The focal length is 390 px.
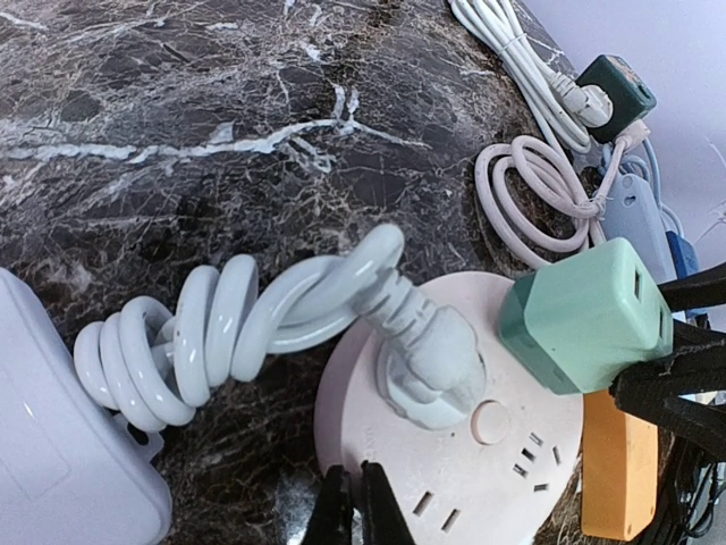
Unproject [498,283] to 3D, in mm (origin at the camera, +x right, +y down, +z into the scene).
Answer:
(49, 3, 124)

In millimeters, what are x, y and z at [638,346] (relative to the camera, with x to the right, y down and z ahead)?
(76, 19, 84)

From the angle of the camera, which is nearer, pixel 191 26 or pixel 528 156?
pixel 191 26

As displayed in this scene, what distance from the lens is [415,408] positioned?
0.322 ft

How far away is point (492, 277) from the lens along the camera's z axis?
124 millimetres

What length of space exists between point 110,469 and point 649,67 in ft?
1.98

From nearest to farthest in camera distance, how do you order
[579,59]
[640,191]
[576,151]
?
[640,191]
[576,151]
[579,59]

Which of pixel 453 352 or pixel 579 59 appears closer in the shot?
pixel 453 352

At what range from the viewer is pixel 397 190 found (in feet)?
0.56

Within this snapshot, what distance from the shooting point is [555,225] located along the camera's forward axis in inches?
8.94

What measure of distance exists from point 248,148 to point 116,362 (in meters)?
0.10

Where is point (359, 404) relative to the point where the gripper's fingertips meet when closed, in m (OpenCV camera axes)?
(-0.001, -0.020, 0.006)

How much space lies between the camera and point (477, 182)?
0.19 meters

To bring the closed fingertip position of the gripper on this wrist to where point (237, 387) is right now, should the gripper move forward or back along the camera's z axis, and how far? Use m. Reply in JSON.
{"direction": "forward", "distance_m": 0.022}

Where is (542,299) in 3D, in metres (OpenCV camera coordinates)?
(0.054, 0.007, 0.102)

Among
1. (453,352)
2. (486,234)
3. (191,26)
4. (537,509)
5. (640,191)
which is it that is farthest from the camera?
(640,191)

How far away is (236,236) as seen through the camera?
0.425 feet

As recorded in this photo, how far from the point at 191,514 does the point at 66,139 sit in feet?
0.44

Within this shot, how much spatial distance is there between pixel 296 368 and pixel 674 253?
259 millimetres

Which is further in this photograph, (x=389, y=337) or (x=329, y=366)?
(x=329, y=366)

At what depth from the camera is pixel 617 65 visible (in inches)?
9.00

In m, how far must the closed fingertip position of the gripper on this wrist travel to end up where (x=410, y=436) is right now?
0.02

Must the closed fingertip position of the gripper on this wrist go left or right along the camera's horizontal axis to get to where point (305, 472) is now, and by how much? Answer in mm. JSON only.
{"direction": "left", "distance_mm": 18}

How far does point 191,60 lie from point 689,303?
0.689 ft

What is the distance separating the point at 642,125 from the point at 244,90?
31.1 centimetres

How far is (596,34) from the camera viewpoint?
1.243 ft

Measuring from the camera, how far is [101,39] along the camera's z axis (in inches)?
4.85
